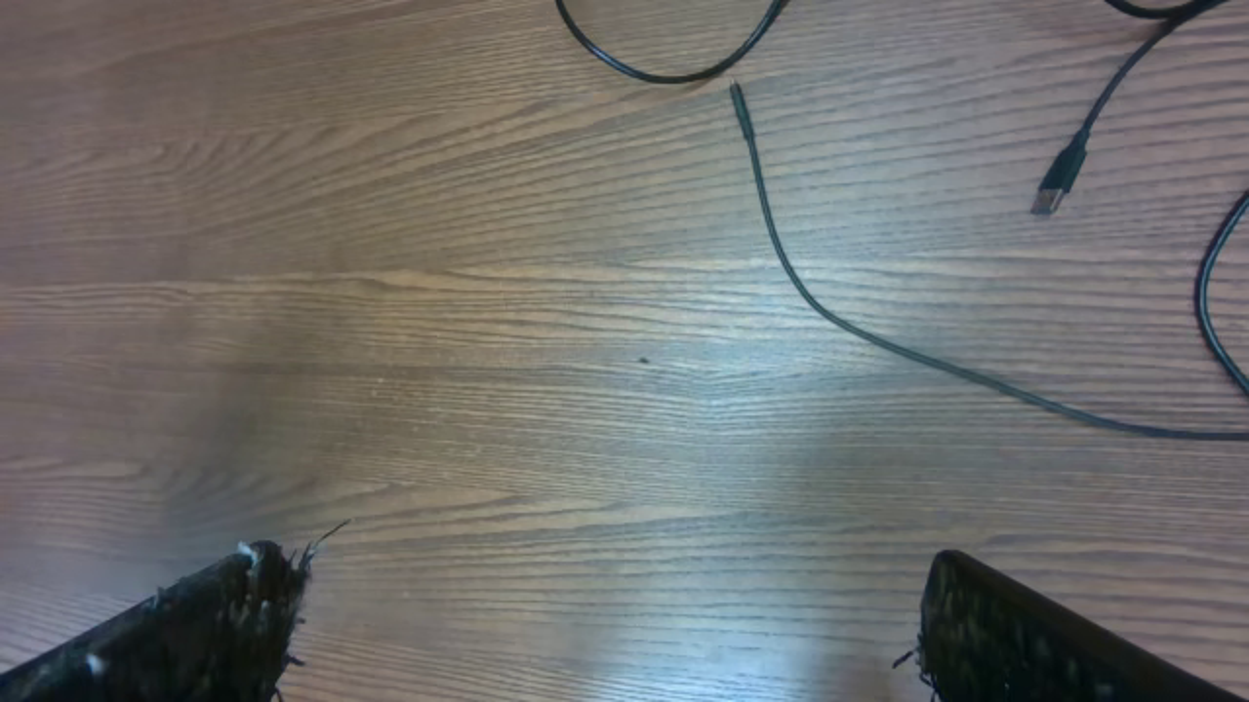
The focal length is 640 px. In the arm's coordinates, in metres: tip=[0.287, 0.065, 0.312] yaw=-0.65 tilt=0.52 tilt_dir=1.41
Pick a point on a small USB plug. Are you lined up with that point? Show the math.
Small USB plug: pixel (1056, 195)
Where the gripper would land: (753, 414)
Offset right in the picture ≈ 0.172 m
Offset up in the picture ≈ 0.129 m
Picture right, in the arm's axes = (cos(yaw), sin(yaw)) = (cos(-0.65), sin(-0.65)) = (0.796, -0.605)
Picture up, in the arm's axes = (-sin(yaw), cos(yaw)) = (0.605, 0.796)
Move = offset right * picture right + offset up * picture up = 0.172 * (0.796, -0.605) + 0.129 * (0.605, 0.796) = (0.215, -0.001) m
New position = tip + move = (0.287, 0.065) + (0.215, -0.001) = (0.502, 0.064) m
Distance to move = sqrt(0.215^2 + (-0.001)^2) = 0.215 m
Lined up (within 0.02 m)? 0.215 >= 0.02, so no
